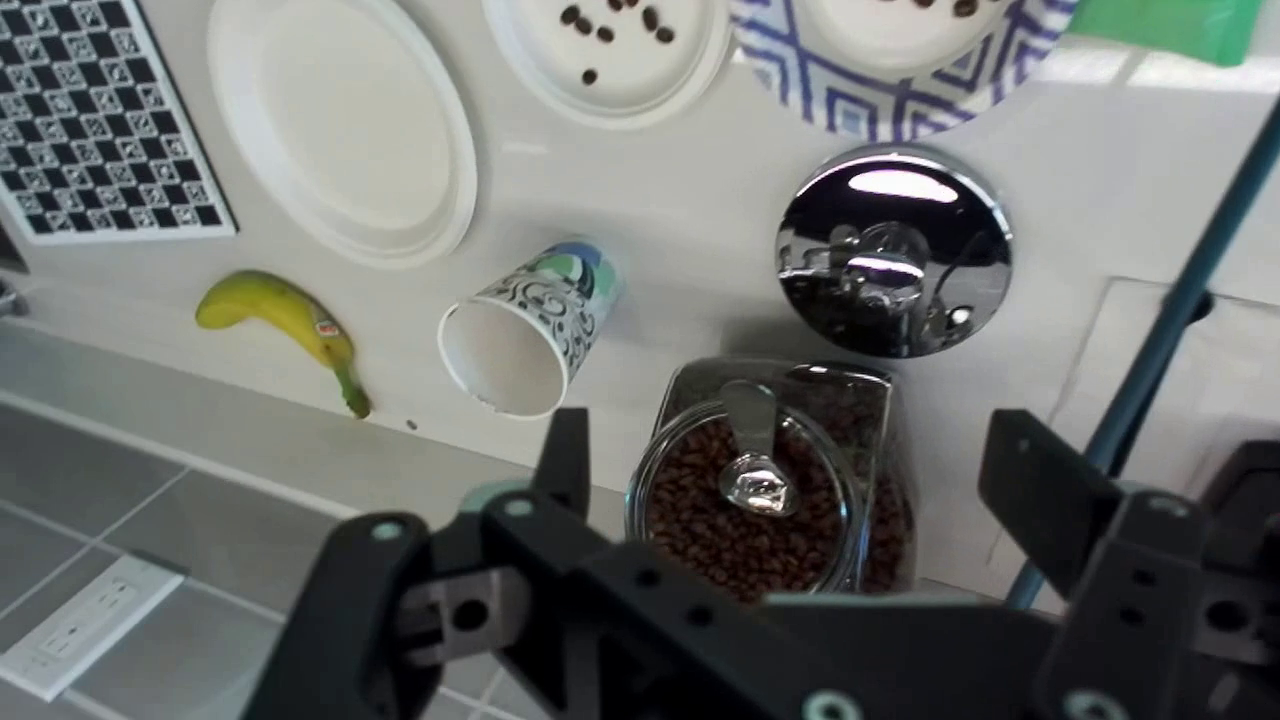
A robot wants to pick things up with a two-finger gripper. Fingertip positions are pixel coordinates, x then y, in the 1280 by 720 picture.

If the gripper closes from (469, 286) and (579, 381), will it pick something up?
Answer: Yes

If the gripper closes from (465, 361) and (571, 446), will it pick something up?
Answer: No

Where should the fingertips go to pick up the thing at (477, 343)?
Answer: [[477, 274], [583, 375]]

